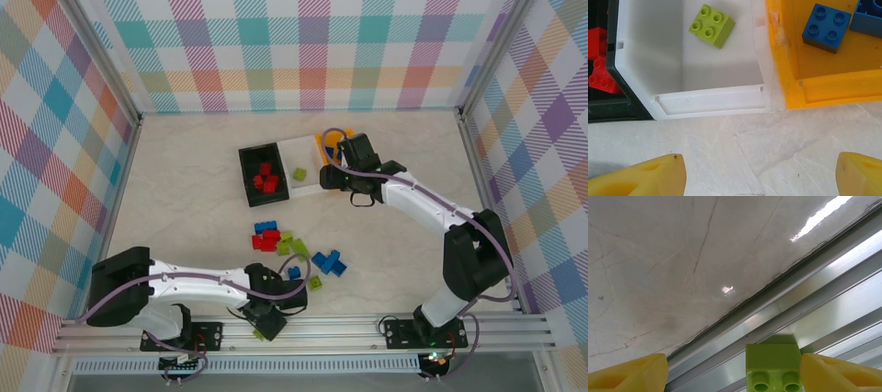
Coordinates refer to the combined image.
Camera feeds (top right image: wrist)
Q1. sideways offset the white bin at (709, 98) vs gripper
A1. Probably 40mm left.

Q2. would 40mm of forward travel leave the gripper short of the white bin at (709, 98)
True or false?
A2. True.

